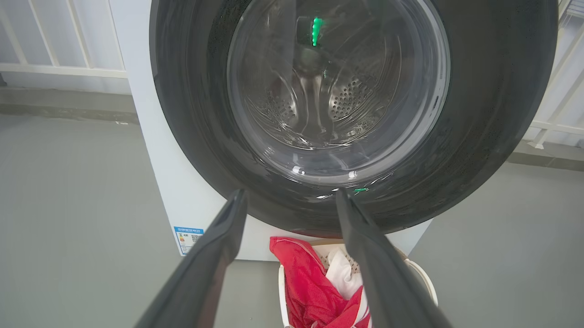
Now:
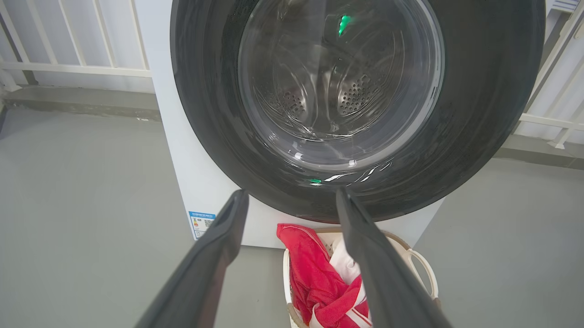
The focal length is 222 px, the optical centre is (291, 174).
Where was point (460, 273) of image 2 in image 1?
[453, 278]
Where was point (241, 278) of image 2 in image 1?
[232, 296]
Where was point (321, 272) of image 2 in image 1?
[317, 287]
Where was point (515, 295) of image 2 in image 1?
[507, 298]
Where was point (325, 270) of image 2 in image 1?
[321, 285]
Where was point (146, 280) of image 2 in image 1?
[128, 303]
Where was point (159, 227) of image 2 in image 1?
[141, 242]
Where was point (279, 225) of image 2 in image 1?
[272, 238]
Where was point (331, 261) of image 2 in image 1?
[327, 275]
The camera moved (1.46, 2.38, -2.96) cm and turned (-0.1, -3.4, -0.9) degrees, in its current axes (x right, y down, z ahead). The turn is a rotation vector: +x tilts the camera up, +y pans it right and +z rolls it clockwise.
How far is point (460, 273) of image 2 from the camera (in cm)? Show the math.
In image 1: (453, 278)
Lens distortion: too large to triangulate
Estimated depth ≈ 68.4 cm
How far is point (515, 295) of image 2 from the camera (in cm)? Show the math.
In image 1: (507, 298)
Lens distortion: too large to triangulate
Estimated depth ≈ 64.2 cm
